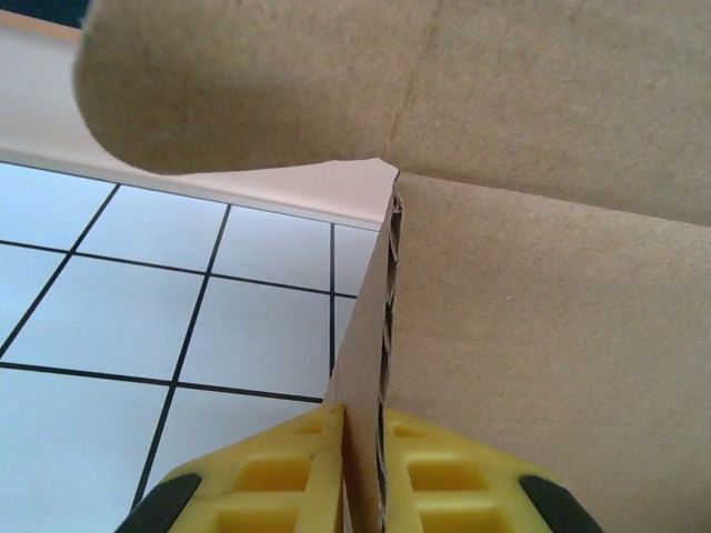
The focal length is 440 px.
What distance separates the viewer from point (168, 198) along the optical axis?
401mm

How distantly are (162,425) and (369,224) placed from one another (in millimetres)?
273

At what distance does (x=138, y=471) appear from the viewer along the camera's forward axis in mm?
228

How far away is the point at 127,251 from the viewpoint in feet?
1.115

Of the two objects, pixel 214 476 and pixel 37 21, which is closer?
pixel 214 476

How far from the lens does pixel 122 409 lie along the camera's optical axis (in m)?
0.250

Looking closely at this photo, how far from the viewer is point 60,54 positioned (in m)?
0.367

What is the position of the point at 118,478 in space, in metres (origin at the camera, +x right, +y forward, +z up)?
(-0.121, 0.223, -0.107)

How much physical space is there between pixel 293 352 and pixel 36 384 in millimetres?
152

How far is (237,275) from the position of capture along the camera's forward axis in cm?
35.0

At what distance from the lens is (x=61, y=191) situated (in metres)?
0.372

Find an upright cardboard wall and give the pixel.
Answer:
[372,322]

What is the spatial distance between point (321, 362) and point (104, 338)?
0.141 metres

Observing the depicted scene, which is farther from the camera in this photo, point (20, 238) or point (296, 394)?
point (20, 238)

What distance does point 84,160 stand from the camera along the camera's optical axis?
16.58 inches

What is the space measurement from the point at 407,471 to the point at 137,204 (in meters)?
0.385

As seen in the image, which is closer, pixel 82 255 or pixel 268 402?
pixel 268 402

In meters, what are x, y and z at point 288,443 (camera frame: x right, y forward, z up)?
(-0.011, 0.074, -0.030)
